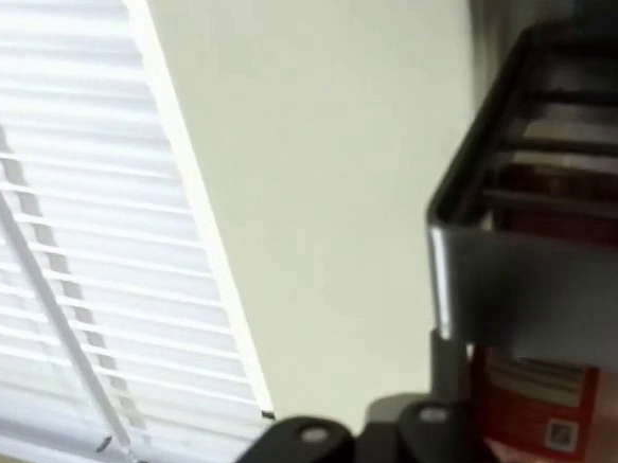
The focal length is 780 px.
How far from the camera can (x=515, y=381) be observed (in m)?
0.140

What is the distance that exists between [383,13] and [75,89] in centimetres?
23.9

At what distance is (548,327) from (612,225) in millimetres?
20

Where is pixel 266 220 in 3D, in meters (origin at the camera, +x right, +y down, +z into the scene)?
(-0.012, -0.003, 0.236)

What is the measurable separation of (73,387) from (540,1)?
18.90 inches

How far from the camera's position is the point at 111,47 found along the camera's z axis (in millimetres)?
358

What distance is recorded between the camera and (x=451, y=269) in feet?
0.398

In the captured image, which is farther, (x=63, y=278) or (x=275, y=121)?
(x=63, y=278)

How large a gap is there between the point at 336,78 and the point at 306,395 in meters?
0.135

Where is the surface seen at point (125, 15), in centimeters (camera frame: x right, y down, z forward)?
(-7.4, -8.9, 34.5)

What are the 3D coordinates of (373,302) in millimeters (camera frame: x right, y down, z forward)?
(20, 22, 240)

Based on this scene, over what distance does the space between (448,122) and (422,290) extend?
0.060 metres

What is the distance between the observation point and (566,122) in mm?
144

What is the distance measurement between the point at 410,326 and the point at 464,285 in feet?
0.393

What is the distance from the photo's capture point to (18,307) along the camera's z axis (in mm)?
531

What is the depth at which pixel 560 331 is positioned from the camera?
11.9 centimetres

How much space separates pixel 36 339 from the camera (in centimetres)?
54.8

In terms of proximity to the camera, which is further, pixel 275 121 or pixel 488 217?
pixel 275 121

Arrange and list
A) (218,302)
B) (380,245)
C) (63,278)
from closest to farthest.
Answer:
(380,245) < (218,302) < (63,278)

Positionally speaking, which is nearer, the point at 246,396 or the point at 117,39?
the point at 117,39

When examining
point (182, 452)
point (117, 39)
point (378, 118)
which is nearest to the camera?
point (378, 118)

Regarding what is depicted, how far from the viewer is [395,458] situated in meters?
0.117

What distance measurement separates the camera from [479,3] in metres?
0.172
